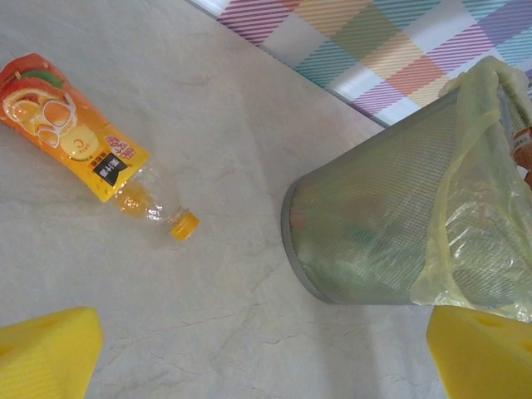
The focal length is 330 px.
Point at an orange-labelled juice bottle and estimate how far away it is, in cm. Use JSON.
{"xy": [43, 107], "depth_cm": 25.9}
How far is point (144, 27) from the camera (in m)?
0.417
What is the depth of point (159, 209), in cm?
32.7
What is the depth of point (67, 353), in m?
0.078
